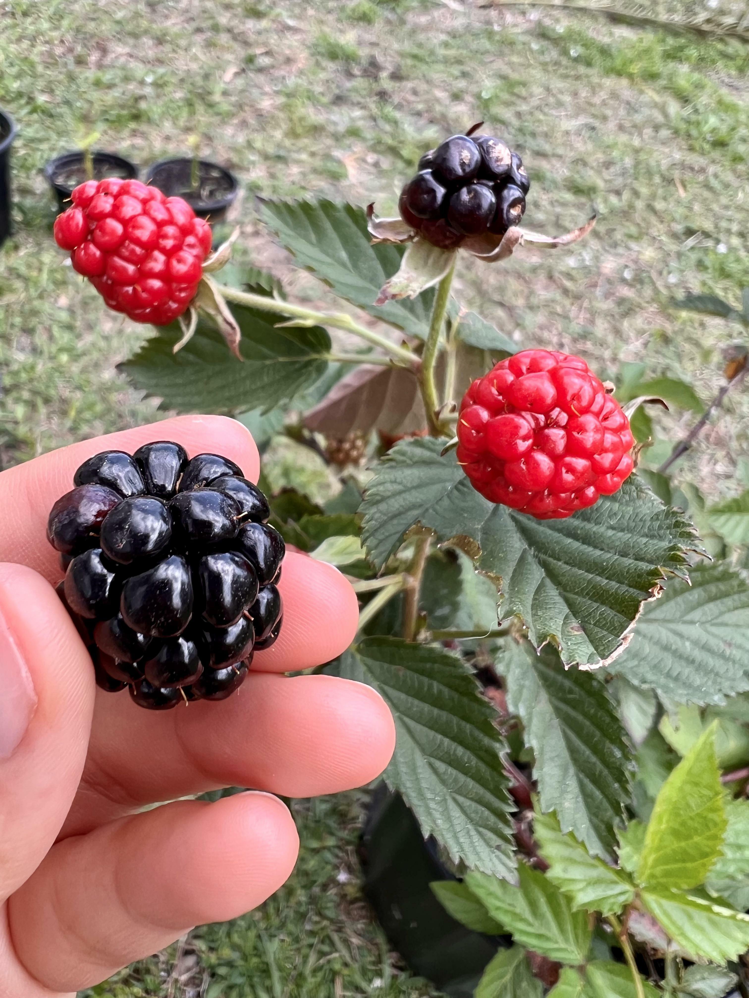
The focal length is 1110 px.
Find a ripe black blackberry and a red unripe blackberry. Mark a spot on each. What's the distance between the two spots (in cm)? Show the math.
Ripe black blackberry: at (169, 573), depth ≈ 11.3 cm
Red unripe blackberry: at (543, 436), depth ≈ 12.3 cm
Offset across the image ≈ 4.2 cm
Depth offset = 12.3 - 11.3 = 1.0 cm
Straight-line distance = √(offset across the image² + depth offset²) = √(4.2² + 1.0²) = 4.3 cm
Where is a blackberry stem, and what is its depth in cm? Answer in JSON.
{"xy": [321, 320], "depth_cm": 14.8}
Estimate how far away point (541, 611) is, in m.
0.134
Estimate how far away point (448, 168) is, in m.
0.131
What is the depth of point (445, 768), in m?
0.149
